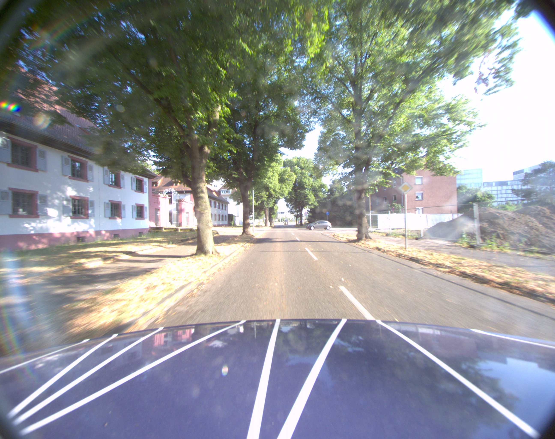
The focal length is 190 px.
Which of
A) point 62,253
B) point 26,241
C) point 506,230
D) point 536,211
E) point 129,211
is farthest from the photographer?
point 129,211

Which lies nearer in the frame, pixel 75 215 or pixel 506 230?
pixel 506 230

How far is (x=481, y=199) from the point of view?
48.7 meters

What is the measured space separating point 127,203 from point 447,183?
47.6m

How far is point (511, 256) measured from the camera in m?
7.26

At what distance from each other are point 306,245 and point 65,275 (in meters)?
10.0

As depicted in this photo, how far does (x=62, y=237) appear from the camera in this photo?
13636 millimetres

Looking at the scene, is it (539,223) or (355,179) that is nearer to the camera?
(355,179)

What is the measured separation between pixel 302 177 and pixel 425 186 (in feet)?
77.8

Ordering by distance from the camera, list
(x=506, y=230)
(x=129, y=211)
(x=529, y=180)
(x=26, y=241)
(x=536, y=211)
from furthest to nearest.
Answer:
(x=529, y=180) → (x=129, y=211) → (x=536, y=211) → (x=506, y=230) → (x=26, y=241)

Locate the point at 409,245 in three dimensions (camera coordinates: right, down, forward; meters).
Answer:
(7.33, 1.31, 10.93)

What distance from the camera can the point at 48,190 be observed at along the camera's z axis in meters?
13.0

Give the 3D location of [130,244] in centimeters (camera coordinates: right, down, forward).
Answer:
(-922, 144, 1210)

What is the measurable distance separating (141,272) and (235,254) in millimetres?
3851

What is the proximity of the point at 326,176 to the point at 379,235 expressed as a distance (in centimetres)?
702

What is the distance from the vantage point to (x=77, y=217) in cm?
1493

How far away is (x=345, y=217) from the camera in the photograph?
3926cm

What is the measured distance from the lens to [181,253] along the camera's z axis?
9802 mm

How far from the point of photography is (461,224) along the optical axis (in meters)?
15.4

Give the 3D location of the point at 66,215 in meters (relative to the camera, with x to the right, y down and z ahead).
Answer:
(-15.16, -0.40, 13.95)

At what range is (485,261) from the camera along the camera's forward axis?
6.77m

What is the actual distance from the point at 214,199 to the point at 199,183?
39.9m

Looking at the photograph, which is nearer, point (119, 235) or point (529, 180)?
point (119, 235)
